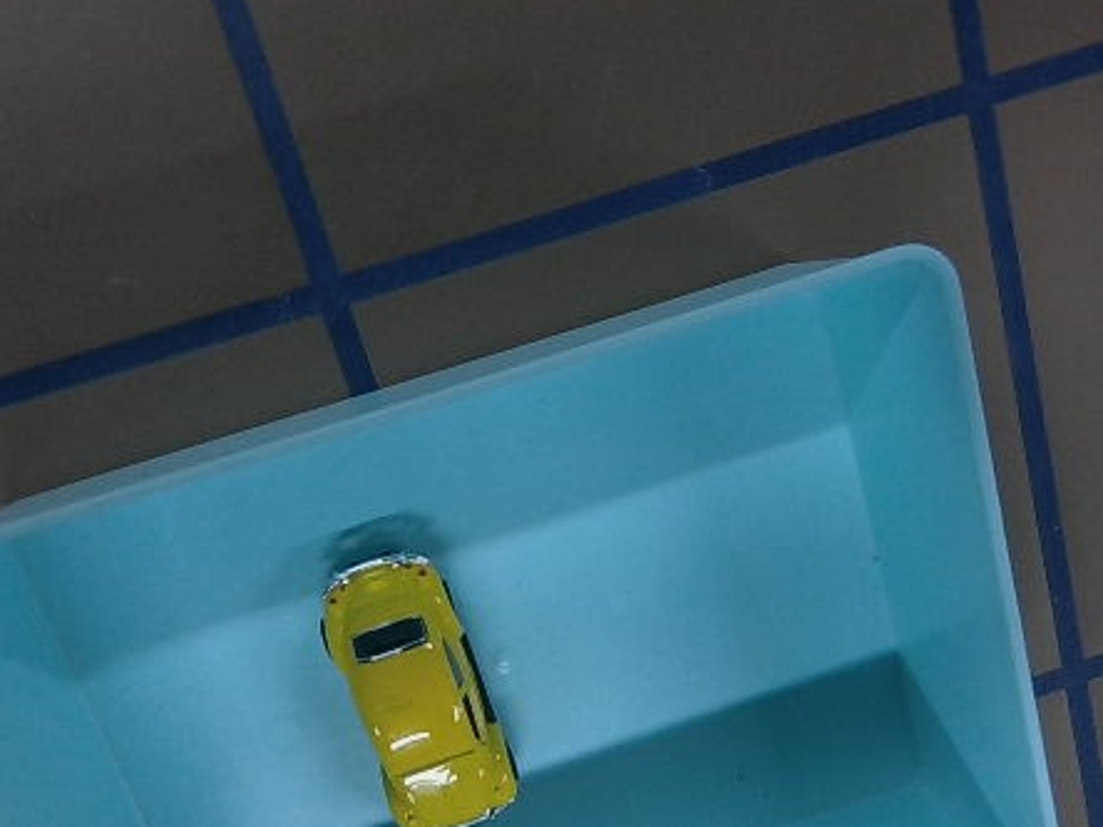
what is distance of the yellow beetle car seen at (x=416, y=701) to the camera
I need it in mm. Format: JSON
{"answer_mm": 401}

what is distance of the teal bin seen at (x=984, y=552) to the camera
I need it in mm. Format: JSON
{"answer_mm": 354}

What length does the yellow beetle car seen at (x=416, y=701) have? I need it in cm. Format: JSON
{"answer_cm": 10.7}

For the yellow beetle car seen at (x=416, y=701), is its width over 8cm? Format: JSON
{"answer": false}

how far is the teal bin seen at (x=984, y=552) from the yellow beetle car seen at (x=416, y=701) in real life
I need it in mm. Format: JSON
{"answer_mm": 195}

